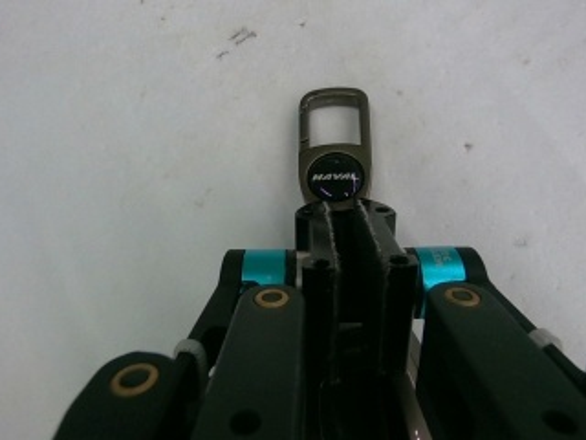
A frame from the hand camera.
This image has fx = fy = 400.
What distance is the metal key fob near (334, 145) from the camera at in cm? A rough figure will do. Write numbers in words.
ten centimetres

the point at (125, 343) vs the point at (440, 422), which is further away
the point at (125, 343)

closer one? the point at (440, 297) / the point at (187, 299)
the point at (440, 297)

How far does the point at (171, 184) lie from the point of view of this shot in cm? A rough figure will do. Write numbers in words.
thirteen centimetres

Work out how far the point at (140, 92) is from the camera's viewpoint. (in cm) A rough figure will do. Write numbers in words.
fourteen centimetres

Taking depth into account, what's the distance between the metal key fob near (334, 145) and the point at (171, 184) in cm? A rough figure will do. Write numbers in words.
six centimetres

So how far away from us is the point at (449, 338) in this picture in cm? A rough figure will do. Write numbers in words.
six centimetres

